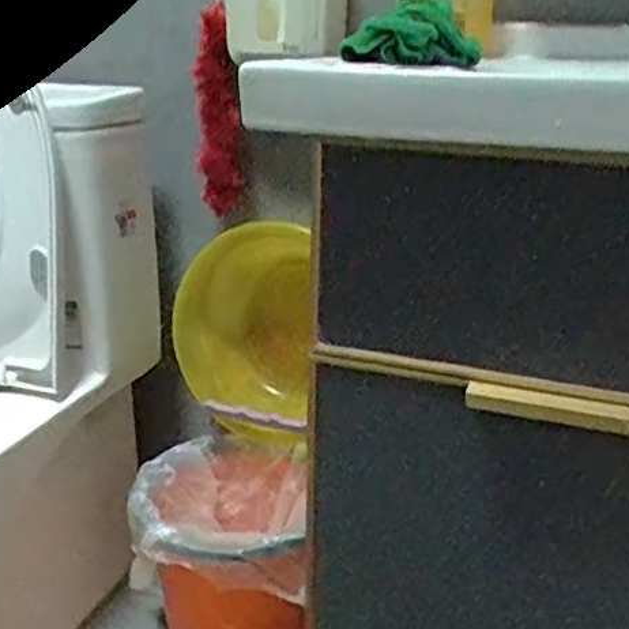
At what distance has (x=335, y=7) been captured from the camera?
0.855 meters

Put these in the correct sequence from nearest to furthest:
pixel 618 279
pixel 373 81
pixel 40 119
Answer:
1. pixel 373 81
2. pixel 618 279
3. pixel 40 119

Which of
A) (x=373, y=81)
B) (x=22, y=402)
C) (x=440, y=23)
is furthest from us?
(x=22, y=402)

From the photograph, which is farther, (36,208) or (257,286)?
(257,286)

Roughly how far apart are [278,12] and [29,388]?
20.89 inches

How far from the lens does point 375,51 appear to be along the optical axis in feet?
2.013

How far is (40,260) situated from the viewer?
0.883 metres

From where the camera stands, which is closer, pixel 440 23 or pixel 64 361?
pixel 440 23

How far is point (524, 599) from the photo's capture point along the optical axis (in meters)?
0.607

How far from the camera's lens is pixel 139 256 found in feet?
3.360

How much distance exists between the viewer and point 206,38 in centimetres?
91.6

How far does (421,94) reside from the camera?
0.435 m

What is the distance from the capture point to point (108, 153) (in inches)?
36.44

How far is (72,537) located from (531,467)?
0.735 metres

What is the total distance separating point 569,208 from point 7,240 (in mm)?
668

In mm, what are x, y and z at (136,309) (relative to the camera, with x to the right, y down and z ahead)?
(-244, -7, 1049)

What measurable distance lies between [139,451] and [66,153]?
18.91 inches

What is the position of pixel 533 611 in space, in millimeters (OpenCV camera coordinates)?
(175, 238, 607)

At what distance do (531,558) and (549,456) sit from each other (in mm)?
107

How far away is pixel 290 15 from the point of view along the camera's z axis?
0.857 m

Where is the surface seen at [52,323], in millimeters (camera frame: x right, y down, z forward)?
(-307, 10, 896)

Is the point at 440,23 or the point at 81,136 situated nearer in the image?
the point at 440,23

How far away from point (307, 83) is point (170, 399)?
726 mm
